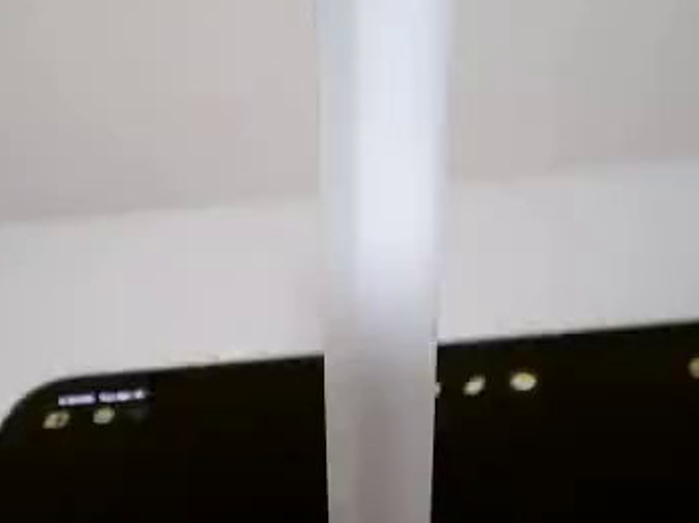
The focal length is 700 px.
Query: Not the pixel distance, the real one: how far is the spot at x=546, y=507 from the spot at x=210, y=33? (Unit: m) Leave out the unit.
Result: 0.199
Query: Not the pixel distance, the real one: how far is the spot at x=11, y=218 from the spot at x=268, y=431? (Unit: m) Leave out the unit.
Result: 0.186
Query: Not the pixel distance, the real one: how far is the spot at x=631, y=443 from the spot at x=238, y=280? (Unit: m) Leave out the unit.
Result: 0.129
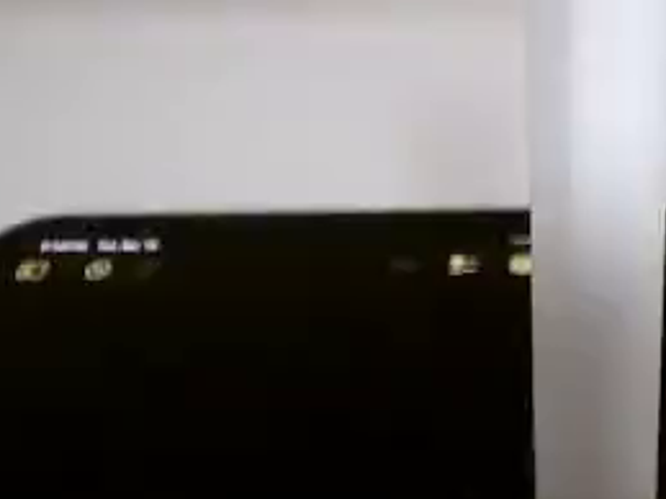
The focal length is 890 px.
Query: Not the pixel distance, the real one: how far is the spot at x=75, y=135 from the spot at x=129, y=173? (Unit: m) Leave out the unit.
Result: 0.027
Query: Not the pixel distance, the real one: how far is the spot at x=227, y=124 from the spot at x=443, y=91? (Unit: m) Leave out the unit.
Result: 0.056
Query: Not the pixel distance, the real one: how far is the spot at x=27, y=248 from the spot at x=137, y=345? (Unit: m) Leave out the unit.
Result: 0.045
